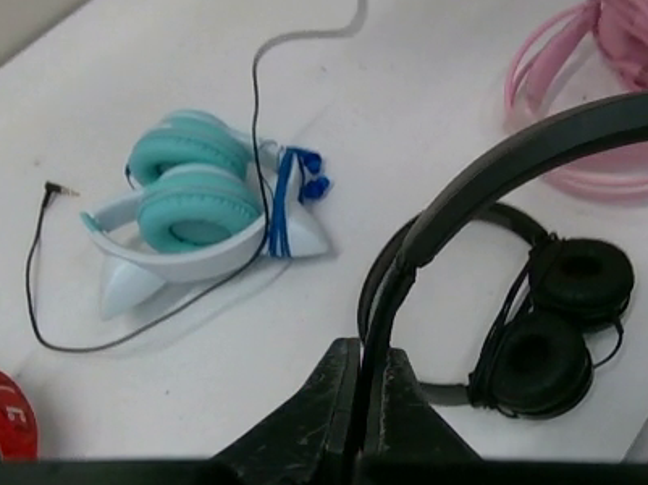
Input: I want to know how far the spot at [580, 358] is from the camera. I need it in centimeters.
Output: 37.1
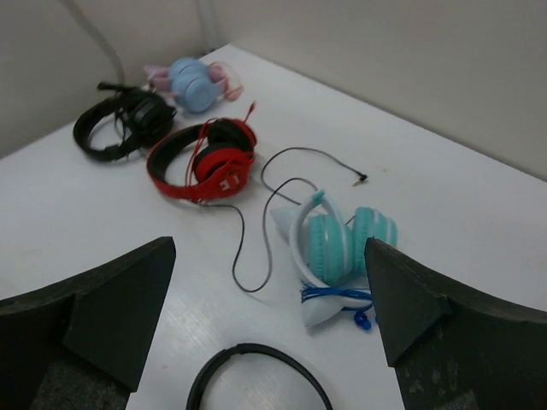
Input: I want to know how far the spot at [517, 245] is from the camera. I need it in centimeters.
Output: 46.8
